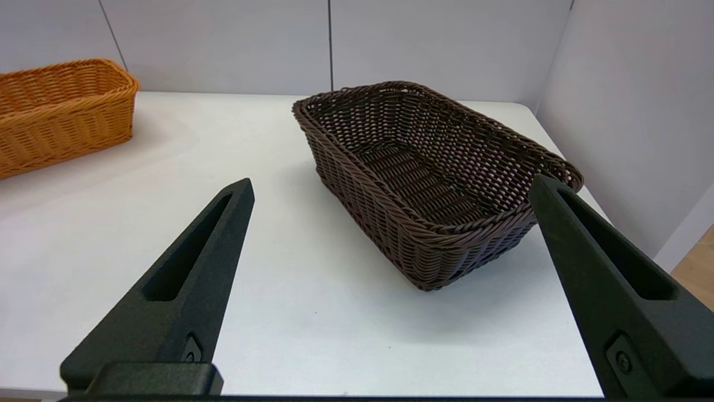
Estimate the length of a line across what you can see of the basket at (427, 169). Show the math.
Actual span ≈ 19.1 cm
Opposite edges: (354, 219), (476, 111)
Span in the image = √((476 - 354)² + (219 - 111)²) = 163 px
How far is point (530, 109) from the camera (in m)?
0.651
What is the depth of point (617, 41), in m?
0.448
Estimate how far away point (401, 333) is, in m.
0.295
